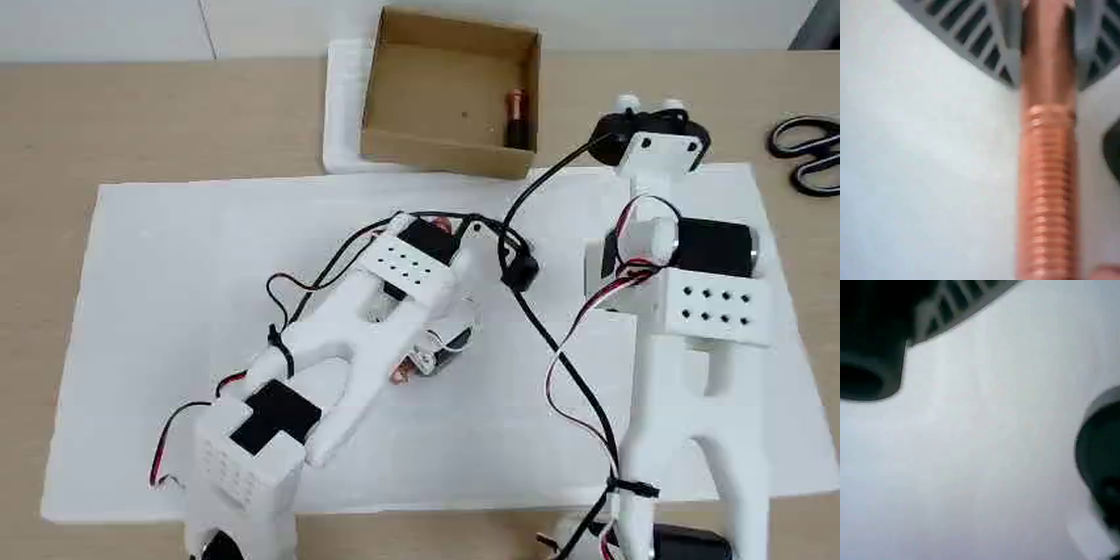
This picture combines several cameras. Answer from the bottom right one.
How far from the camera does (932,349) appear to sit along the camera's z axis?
23.0 cm

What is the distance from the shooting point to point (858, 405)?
23.4 cm

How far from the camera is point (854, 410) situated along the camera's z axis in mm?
234

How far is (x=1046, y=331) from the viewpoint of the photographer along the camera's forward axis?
227 millimetres

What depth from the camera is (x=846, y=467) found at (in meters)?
0.24

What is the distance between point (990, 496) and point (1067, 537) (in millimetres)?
82

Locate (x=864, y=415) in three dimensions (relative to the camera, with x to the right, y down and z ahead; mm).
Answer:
(-101, -4, 235)

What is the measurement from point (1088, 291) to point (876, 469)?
0.24 meters

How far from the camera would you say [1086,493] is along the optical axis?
239 mm

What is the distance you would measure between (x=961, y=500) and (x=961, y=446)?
0.05 metres

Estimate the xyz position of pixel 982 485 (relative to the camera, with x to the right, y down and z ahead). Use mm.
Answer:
(2, 60, 239)

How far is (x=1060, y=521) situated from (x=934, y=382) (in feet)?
0.56

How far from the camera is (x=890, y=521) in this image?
0.24 m

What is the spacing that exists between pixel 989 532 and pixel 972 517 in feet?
0.07

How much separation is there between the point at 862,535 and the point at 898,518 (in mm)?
37

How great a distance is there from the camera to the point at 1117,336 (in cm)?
22.7

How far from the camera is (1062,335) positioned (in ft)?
0.75

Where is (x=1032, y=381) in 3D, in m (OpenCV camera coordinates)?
(0.047, -0.034, 0.231)
